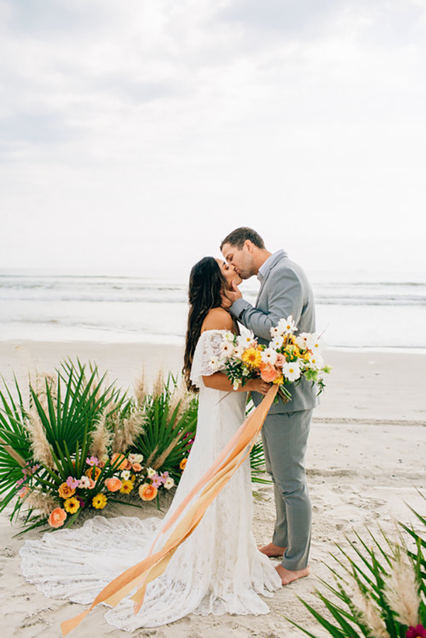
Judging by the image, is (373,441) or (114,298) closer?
(373,441)

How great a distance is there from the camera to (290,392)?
3.69 metres

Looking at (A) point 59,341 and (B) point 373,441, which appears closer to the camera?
(B) point 373,441

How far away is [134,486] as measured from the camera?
4867 millimetres

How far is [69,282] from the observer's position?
4081 cm

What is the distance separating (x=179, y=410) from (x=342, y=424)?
406 centimetres

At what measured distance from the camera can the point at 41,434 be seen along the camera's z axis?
398cm

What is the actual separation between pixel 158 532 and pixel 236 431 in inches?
37.7

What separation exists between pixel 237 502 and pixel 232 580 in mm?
481

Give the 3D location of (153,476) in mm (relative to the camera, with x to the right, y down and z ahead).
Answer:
(-498, 1322, 4680)

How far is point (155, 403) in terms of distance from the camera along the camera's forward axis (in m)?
4.70

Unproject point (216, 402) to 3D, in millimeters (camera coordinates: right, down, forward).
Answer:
(26, 560, 3738)

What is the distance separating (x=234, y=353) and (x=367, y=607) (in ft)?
7.43

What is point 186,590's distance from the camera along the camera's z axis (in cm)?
346

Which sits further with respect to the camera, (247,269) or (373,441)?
(373,441)

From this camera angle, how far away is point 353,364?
1298 cm

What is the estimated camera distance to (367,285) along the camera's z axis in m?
39.0

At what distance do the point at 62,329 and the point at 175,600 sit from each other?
16.7 metres

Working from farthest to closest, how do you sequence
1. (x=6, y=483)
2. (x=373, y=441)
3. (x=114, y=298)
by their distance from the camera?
(x=114, y=298) → (x=373, y=441) → (x=6, y=483)

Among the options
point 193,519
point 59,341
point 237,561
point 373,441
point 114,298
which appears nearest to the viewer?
point 193,519

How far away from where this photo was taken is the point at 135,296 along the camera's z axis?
32062mm

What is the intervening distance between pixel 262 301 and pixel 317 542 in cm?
198

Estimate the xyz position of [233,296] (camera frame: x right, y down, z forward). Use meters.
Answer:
(0.14, -0.15, 3.79)
